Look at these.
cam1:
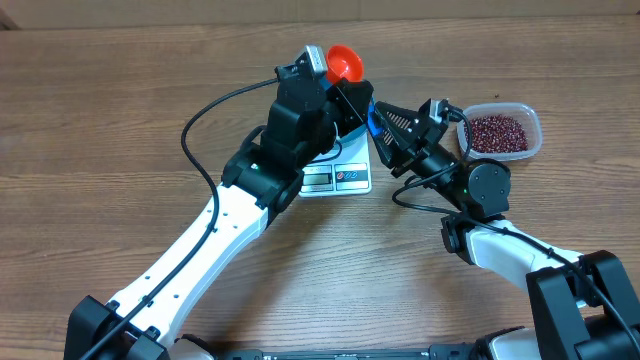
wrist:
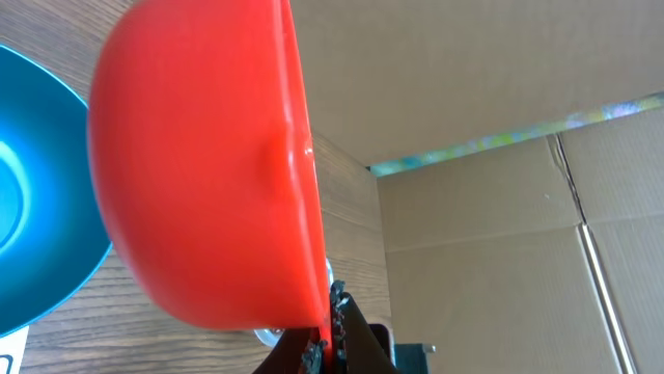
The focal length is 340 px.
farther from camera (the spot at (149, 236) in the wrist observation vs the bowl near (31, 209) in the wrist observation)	the bowl near (31, 209) in the wrist observation
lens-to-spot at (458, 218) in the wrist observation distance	831 mm
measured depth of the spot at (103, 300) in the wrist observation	302 mm
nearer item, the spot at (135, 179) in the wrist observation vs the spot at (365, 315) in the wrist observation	the spot at (135, 179) in the wrist observation
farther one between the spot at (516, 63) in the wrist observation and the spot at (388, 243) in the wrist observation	the spot at (388, 243) in the wrist observation
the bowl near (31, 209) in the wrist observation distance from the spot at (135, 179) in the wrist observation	254 mm
